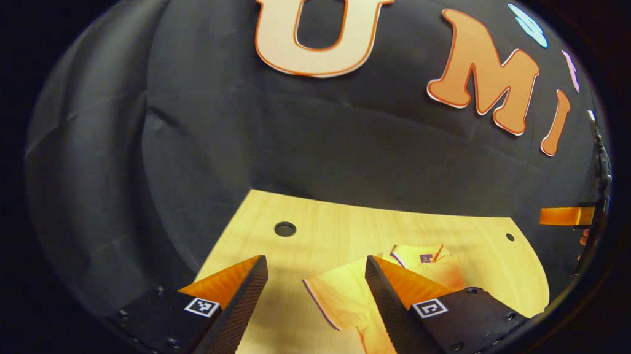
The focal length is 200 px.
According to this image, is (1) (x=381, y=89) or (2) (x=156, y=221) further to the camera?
(2) (x=156, y=221)

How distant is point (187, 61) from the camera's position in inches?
13.26

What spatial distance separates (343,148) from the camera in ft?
1.645

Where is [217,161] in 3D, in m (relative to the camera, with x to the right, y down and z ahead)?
(-0.280, -0.051, 0.513)

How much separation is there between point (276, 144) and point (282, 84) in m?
0.178

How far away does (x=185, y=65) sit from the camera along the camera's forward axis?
34.1cm

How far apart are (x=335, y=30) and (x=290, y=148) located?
358 mm

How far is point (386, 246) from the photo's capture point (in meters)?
0.436

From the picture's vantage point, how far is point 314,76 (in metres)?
0.393

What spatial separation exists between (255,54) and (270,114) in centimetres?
18.1

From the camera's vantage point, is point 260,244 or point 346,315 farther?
point 260,244

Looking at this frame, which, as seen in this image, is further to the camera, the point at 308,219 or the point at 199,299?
the point at 308,219

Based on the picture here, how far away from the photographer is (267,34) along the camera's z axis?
1.095ft

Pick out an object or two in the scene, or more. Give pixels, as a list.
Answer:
- spread sleeve [339,300]

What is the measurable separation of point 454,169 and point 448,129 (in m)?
0.137

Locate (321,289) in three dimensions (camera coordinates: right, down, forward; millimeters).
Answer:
(11, 243, 318)

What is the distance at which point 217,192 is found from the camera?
1.856ft

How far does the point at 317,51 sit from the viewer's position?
356 millimetres
